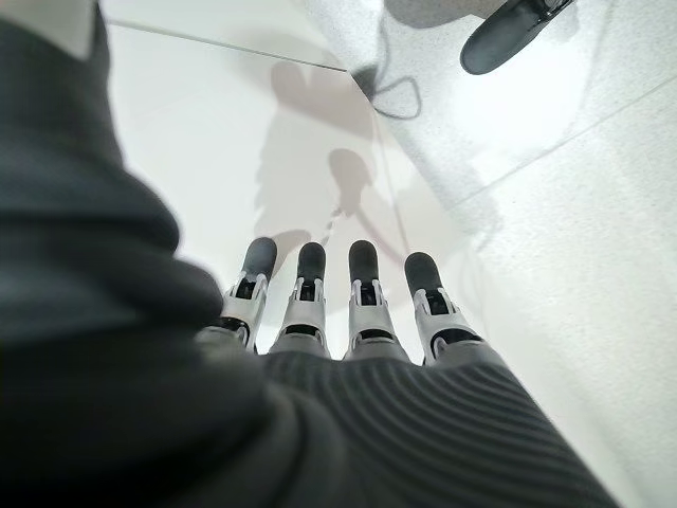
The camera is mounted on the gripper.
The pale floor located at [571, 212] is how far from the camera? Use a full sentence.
From where the picture was taken, the pale floor located at [571, 212] is about 54 centimeters away.
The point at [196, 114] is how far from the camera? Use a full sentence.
From where the picture was taken, the point at [196, 114] is about 16 centimeters away.
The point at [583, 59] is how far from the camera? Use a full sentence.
From where the picture was taken, the point at [583, 59] is about 47 centimeters away.
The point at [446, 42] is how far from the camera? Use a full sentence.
From where the picture was taken, the point at [446, 42] is about 51 centimeters away.
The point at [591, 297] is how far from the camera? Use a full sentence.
From where the picture was taken, the point at [591, 297] is about 57 centimeters away.
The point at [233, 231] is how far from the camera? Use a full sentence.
From where the picture was taken, the point at [233, 231] is about 14 centimeters away.
